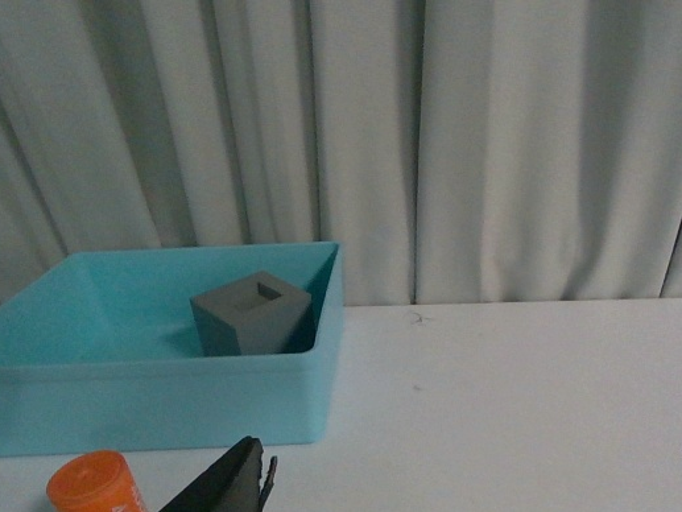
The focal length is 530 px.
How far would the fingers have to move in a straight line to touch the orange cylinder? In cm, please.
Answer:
31.8
